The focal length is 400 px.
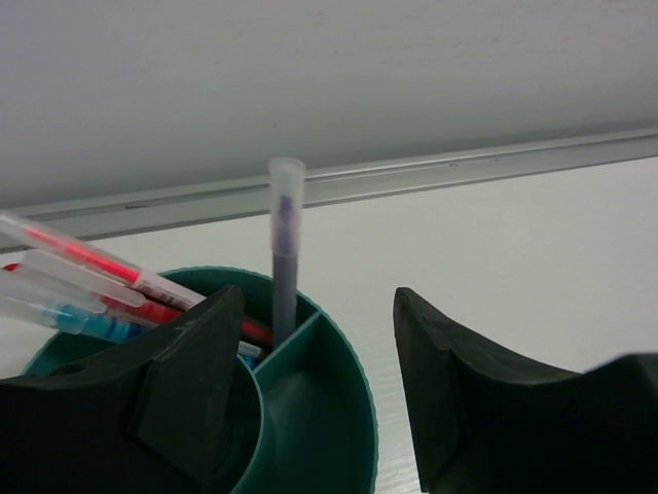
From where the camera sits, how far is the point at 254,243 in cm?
31.2

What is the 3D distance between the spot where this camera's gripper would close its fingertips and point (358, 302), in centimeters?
14.5

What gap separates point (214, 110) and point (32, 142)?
141mm

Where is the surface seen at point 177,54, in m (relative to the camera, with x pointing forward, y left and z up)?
(0.280, 0.109, 0.140)

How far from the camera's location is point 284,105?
33.8cm

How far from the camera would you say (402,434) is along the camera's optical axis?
0.805ft

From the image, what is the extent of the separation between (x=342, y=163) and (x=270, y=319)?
242mm

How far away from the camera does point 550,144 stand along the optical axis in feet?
1.393

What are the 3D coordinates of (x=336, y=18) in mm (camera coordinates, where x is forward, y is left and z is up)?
(288, -4, 169)

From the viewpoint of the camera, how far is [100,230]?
0.326m

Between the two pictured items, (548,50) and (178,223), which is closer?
(178,223)

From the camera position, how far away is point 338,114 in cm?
36.0

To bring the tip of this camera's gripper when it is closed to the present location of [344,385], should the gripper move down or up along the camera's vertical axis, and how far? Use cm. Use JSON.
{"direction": "down", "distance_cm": 4.6}

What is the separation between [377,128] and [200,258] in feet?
0.674

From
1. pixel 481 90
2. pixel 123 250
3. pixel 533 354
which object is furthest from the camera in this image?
pixel 481 90

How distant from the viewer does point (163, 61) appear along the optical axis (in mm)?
282

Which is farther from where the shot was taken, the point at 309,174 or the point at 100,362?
the point at 309,174

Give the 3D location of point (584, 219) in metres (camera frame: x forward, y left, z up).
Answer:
(0.349, -0.221, 0.029)

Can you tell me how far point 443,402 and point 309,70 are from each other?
293 millimetres

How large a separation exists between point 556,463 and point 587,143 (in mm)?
479

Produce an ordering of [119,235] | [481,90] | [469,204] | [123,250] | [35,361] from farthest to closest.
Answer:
1. [481,90]
2. [469,204]
3. [119,235]
4. [123,250]
5. [35,361]

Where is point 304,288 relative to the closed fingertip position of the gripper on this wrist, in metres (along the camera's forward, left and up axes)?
(0.144, 0.014, -0.010)

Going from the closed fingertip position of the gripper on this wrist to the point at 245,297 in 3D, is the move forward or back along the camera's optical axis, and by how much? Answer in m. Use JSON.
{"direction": "forward", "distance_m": 0.050}

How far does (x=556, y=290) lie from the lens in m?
0.308

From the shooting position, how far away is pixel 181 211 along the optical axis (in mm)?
342

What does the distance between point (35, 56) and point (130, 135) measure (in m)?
0.078

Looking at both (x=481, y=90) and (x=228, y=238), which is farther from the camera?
(x=481, y=90)
